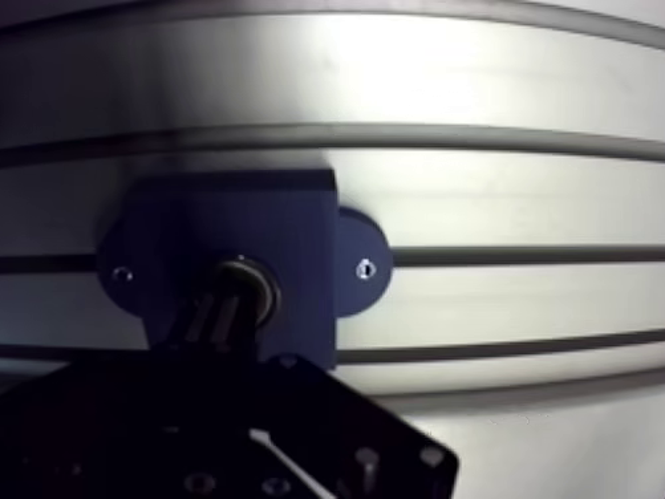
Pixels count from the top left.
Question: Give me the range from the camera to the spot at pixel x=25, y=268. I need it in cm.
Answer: about 20.3 centimeters

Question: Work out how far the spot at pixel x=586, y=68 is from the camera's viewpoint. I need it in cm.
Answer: about 17.3 centimeters

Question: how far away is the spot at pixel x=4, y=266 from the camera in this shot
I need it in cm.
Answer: about 20.2 centimeters

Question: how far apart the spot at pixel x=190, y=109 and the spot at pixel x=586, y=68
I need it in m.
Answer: about 0.152 meters

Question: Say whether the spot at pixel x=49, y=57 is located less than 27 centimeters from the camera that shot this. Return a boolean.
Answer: true

